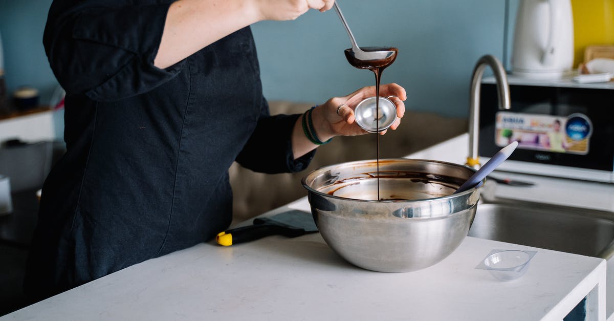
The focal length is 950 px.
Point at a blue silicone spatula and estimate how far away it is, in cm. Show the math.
Position in the image: (488, 167)
Endpoints: (454, 193), (518, 142)
Apparent size = sqrt((518 - 454)**2 + (193 - 142)**2) = 82 px
Physical size ~ 12.4 cm
Depth = focal length * physical size / apparent size = 950 * 12.4 / 82 = 143.7 cm
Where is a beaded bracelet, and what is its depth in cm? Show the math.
Position in the image: (310, 128)
Endpoints: (304, 112), (318, 144)
Apparent size = sqrt((318 - 304)**2 + (144 - 112)**2) = 35 px
Physical size ~ 6.2 cm
Depth = focal length * physical size / apparent size = 950 * 6.2 / 35 = 168.3 cm
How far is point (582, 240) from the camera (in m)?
1.840
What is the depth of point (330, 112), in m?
1.628
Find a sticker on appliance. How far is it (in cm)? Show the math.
Position in the image: (544, 132)
Endpoints: (496, 127), (589, 136)
Apparent size = sqrt((589 - 496)**2 + (136 - 127)**2) = 93 px
Physical size ~ 20.7 cm
Depth = focal length * physical size / apparent size = 950 * 20.7 / 93 = 211.5 cm
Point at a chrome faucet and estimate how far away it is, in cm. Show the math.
Position in the image: (475, 101)
Endpoints: (469, 165), (494, 56)
Apparent size = sqrt((494 - 469)**2 + (165 - 56)**2) = 112 px
Physical size ~ 23.7 cm
Depth = focal length * physical size / apparent size = 950 * 23.7 / 112 = 201.0 cm
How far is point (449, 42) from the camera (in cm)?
252.2
